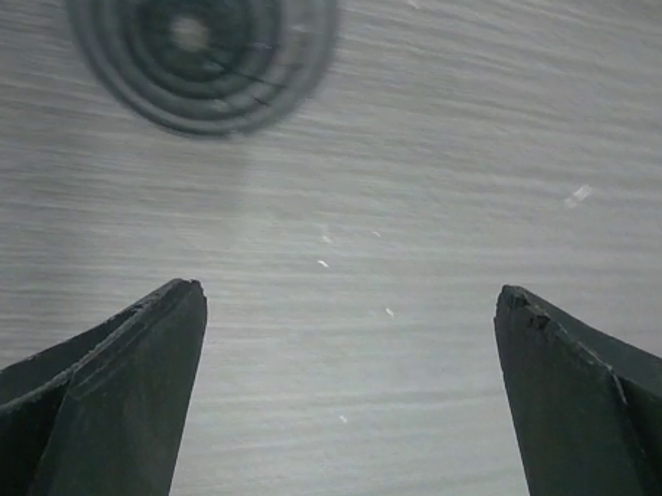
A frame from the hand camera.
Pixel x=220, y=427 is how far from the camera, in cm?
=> 34.4
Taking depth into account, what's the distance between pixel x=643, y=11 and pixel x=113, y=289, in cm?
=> 38.9
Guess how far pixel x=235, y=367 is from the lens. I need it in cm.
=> 34.0
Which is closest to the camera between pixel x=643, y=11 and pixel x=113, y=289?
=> pixel x=113, y=289
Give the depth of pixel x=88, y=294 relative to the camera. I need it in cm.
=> 30.7
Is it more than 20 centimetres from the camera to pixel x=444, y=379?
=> yes
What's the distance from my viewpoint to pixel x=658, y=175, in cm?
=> 41.5
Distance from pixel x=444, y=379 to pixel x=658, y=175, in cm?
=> 22.2
